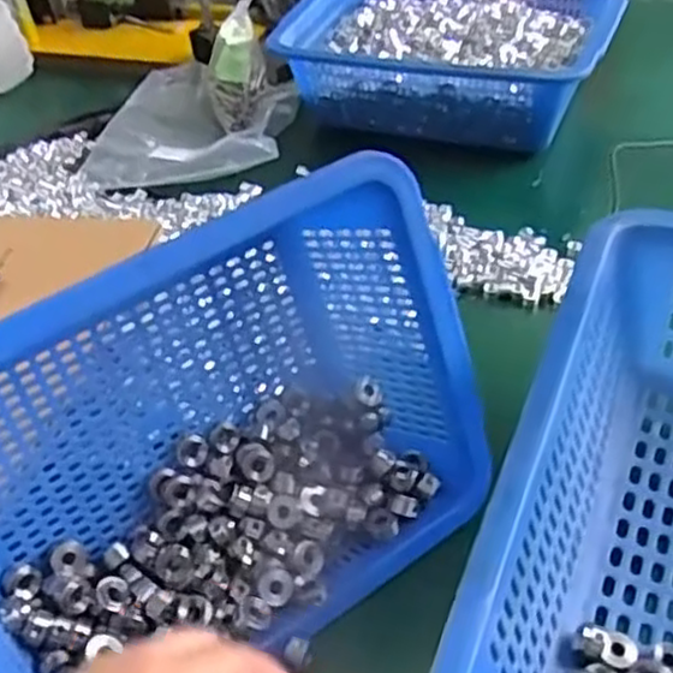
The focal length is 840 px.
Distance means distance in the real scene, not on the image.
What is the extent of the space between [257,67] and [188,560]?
1.945 feet

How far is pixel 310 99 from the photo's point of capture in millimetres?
856

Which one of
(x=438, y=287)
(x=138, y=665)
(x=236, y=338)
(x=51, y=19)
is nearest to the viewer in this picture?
(x=138, y=665)

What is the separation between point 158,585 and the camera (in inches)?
18.19

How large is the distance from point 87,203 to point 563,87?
434 millimetres

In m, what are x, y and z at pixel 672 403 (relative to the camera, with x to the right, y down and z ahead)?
(0.216, 0.043, 0.548)

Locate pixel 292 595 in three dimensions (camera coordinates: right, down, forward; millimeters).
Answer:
(-24, 144, 460)

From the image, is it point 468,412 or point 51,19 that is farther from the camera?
point 51,19

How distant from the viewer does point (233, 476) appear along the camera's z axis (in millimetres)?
503

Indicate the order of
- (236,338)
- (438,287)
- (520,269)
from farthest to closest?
(520,269), (236,338), (438,287)

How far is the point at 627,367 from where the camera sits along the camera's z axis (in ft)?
1.793

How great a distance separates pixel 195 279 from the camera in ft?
1.601

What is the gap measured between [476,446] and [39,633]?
26.4 cm

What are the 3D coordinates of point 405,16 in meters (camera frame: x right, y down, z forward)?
(0.071, -0.331, 0.899)

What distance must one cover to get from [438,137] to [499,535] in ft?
1.755

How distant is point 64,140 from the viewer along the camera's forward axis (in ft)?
2.848

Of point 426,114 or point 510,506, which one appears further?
point 426,114

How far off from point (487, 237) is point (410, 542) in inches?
12.31

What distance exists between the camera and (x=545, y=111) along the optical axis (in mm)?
768

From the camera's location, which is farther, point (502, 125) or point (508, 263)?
point (502, 125)

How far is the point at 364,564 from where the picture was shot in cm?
48.2

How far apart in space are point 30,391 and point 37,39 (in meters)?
0.730

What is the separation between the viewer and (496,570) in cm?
36.4
